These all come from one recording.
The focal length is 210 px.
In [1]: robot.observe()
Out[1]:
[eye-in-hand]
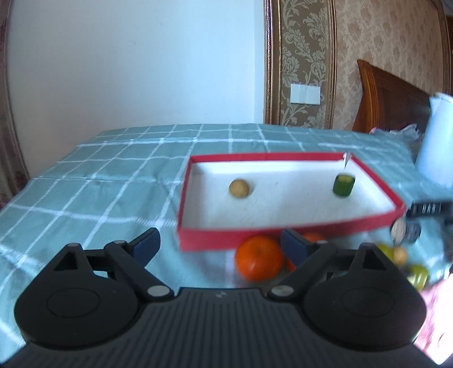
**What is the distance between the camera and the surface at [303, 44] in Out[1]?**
~0.75 meters.

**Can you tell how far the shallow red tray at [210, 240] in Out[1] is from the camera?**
~0.20 meters.

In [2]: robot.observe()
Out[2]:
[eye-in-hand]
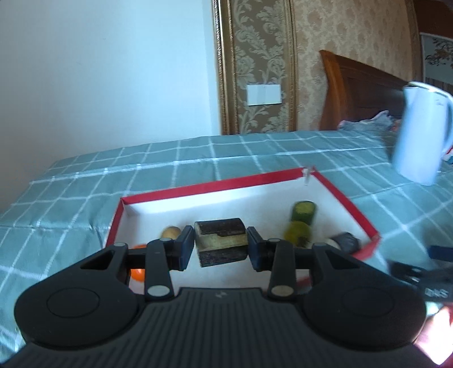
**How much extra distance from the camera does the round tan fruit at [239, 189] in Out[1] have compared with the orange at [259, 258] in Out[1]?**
~0.11 meters.

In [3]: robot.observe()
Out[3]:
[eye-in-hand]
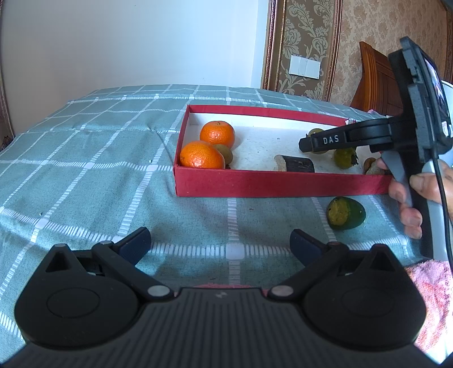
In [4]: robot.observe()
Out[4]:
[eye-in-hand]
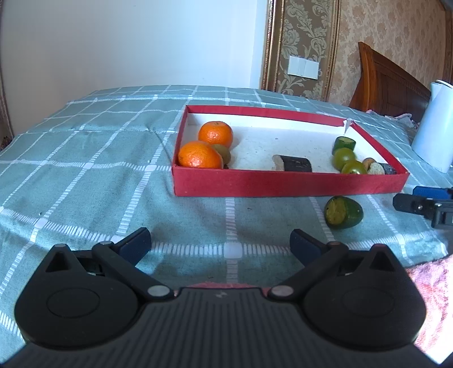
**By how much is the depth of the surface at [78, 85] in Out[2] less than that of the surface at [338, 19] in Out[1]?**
0.13 meters.

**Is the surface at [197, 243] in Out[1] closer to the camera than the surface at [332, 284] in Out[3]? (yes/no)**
No.

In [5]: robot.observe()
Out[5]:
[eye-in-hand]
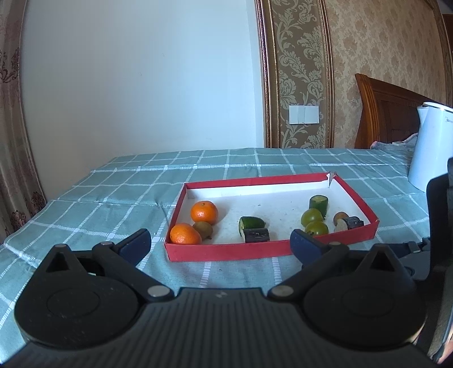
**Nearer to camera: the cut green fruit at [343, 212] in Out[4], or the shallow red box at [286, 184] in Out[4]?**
The cut green fruit.

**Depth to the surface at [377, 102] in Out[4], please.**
~0.92 meters.

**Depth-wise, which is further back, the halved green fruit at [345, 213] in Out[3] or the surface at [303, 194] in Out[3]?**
The surface at [303, 194] in Out[3].

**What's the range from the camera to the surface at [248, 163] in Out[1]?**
~0.36 meters.

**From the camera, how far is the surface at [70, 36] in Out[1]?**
~0.57 meters.

